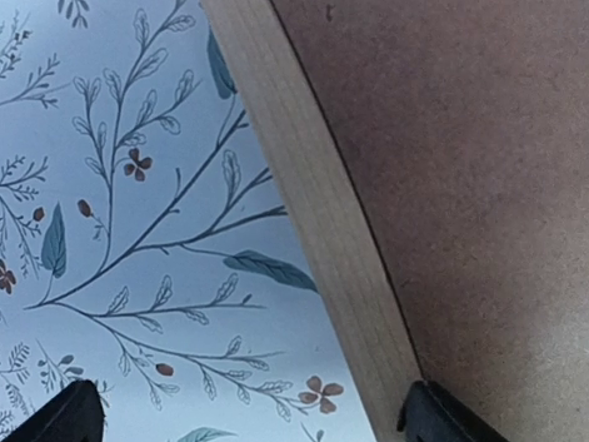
<question>At what distance from the camera does the spot at pixel (x=393, y=36) appear?</question>
<answer>0.093 m.</answer>
<question>Can you measure the spot at pixel (x=393, y=36) to the spot at pixel (x=324, y=132)?</question>
<answer>0.028 m.</answer>
<question>Can you tell how far the spot at pixel (x=303, y=188) is from the camera?</question>
<answer>0.102 m.</answer>
<question>Where along the depth axis is the spot at pixel (x=398, y=425), counting from the camera?</question>
<answer>0.106 m.</answer>
